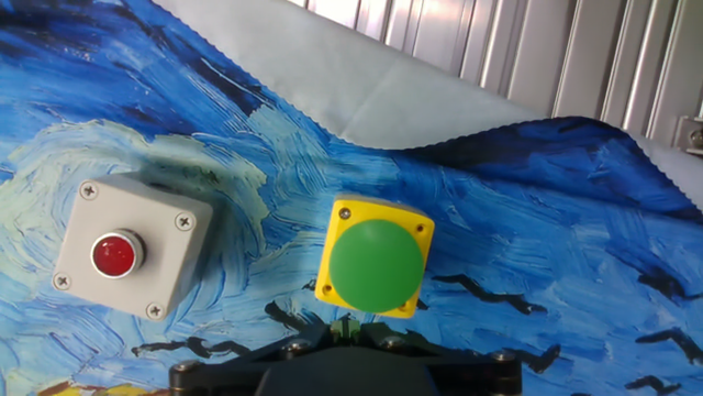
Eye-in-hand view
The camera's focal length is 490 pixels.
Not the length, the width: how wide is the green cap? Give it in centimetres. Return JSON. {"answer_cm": 5.9}
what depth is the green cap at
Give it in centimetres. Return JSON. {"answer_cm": 31.2}
